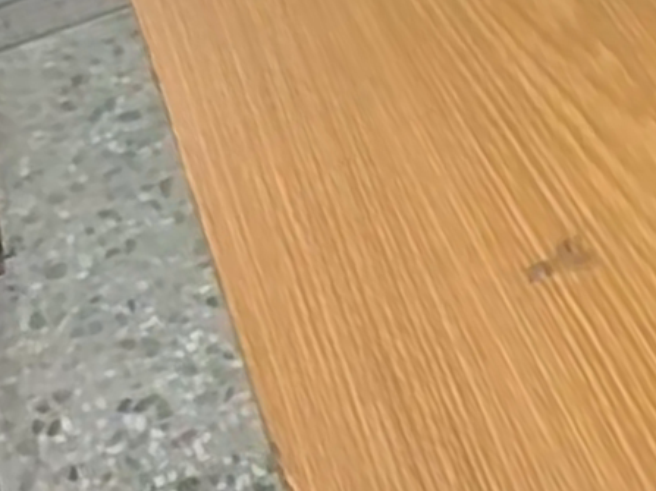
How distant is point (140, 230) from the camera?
136.9 centimetres

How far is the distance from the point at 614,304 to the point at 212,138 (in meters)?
0.149

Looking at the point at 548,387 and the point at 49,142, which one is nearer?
the point at 548,387

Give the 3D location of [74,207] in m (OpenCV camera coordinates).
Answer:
(-0.319, -0.050, 1.415)

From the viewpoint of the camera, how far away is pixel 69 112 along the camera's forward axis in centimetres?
155.1

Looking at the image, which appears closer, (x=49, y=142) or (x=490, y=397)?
(x=490, y=397)

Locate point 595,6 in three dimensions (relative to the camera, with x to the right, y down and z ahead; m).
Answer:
(0.097, -0.087, 0.383)

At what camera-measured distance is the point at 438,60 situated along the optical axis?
1.244 ft

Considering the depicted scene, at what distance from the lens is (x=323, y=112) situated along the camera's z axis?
14.69 inches

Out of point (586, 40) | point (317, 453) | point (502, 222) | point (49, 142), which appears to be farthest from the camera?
point (49, 142)

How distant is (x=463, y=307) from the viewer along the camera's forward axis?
0.324 metres

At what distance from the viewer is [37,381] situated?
4.120 ft

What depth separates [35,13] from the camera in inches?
68.53

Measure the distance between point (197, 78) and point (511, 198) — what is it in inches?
5.01

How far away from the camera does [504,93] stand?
36.7 cm

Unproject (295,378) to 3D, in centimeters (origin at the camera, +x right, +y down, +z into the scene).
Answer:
(-0.9, 3.8, 32.0)

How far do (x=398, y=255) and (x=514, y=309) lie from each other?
0.041 m

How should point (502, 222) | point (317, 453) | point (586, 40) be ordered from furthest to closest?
point (586, 40) → point (502, 222) → point (317, 453)

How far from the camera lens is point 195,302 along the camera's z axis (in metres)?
1.264

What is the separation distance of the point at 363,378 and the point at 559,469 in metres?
0.061

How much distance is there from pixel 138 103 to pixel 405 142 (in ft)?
3.943

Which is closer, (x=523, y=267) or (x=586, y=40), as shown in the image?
(x=523, y=267)

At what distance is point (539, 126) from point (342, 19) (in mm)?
90
